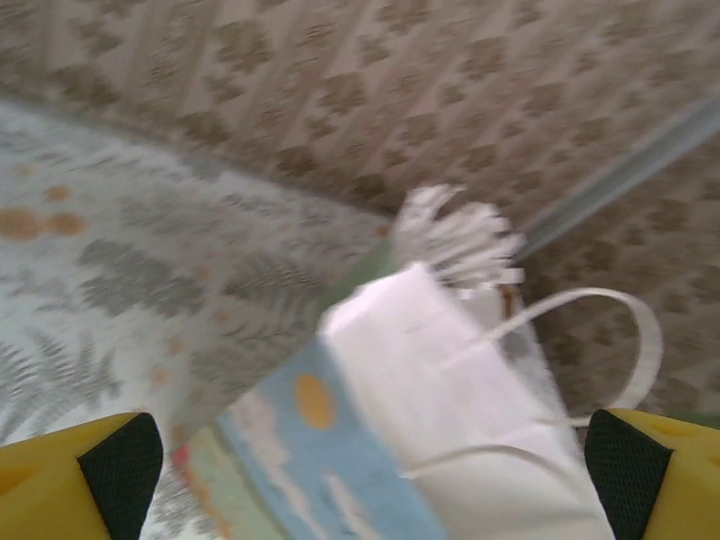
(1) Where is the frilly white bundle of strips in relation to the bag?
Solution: The frilly white strips are next to the open top of the bag, on the side farther from the gripper.
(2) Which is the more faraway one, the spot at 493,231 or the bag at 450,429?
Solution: the spot at 493,231
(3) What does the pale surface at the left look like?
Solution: It is a whitish surface printed with grey leaves and fern shapes and some orange spots.
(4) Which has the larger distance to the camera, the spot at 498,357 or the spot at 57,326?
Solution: the spot at 57,326
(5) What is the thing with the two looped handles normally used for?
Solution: Carrying things
